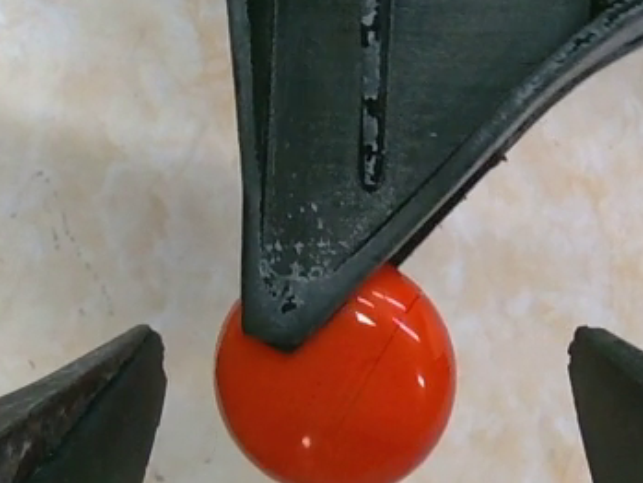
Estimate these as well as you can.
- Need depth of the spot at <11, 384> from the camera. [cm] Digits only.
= 30.1
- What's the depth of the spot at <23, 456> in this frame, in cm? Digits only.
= 9.4
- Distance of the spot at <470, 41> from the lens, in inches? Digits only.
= 4.6
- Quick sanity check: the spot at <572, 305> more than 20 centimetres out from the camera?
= yes
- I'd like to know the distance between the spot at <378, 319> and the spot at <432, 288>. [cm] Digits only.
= 28.6
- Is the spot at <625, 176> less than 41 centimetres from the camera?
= no
